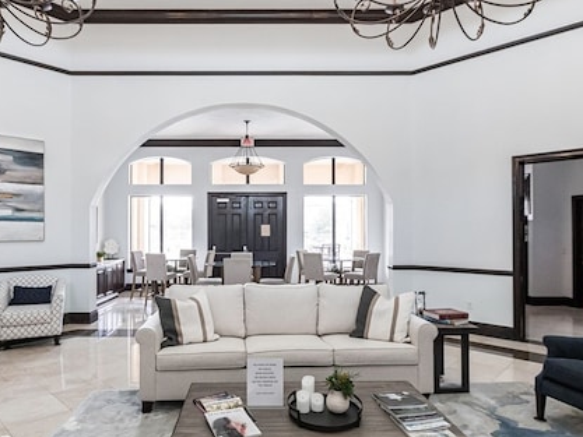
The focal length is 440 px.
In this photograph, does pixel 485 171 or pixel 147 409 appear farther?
pixel 485 171

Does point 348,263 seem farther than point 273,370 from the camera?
Yes

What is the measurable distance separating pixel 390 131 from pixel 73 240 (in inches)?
191

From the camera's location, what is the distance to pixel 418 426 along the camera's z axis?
2.32 metres

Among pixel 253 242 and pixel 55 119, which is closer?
pixel 55 119

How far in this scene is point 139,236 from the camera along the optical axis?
10469 mm

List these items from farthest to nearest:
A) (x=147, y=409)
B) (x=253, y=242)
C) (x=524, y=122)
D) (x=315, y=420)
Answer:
(x=253, y=242)
(x=524, y=122)
(x=147, y=409)
(x=315, y=420)

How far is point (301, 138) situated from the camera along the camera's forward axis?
413 inches

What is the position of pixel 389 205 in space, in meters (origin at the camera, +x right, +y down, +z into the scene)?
(1.45, -0.18, 6.68)

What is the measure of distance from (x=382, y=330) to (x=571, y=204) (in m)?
6.10

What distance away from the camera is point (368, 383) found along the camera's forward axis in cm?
302

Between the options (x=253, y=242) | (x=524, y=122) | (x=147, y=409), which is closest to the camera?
(x=147, y=409)

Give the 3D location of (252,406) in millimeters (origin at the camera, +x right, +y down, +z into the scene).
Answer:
(-234, 1110, 2535)

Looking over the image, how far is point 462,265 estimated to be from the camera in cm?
602

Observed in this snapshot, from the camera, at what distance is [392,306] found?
12.6ft

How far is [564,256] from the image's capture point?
8.21 meters

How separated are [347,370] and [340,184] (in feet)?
25.4

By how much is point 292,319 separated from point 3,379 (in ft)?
9.28

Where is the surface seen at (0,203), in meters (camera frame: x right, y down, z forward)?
(-3.77, -0.20, 5.40)

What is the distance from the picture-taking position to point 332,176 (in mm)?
11136

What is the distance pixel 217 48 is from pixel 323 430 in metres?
5.37

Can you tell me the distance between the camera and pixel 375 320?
12.5ft

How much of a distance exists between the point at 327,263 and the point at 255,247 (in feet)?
5.86
